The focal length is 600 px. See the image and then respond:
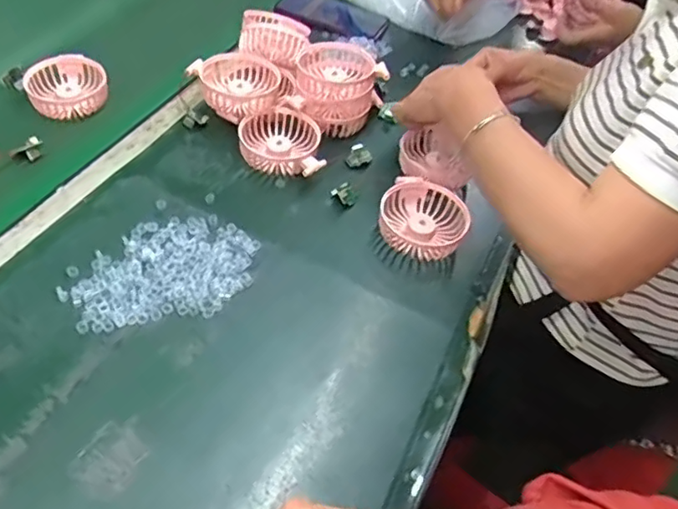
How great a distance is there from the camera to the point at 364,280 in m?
0.581

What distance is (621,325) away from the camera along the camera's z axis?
61.4 centimetres

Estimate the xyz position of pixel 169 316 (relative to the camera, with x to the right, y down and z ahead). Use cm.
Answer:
(-14.9, 5.5, 52.4)

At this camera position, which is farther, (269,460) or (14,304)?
(14,304)

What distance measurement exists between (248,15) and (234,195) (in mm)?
286

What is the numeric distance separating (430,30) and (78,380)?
67.2 cm

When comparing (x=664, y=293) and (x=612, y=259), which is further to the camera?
(x=664, y=293)

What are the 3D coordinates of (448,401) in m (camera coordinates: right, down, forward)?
(0.092, 0.123, 0.507)

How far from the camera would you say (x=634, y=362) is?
0.644 metres

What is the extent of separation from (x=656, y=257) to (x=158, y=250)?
1.378 feet

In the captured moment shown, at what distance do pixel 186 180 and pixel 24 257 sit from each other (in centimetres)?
17.6

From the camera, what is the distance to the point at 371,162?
681 mm

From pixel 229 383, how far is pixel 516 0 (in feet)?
2.526

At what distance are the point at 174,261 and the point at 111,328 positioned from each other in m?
0.085

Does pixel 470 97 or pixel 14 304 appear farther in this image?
pixel 470 97

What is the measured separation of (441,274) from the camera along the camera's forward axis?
23.51 inches

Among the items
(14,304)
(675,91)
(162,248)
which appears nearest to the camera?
(675,91)

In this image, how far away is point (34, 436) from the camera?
1.451 ft

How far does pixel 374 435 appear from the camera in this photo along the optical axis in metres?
0.481

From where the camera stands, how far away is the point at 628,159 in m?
0.448

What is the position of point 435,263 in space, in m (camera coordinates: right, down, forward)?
(0.096, 0.009, 0.600)

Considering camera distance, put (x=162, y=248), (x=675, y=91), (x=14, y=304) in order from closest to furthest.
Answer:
(x=675, y=91) → (x=14, y=304) → (x=162, y=248)

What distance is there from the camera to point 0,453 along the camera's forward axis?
431mm
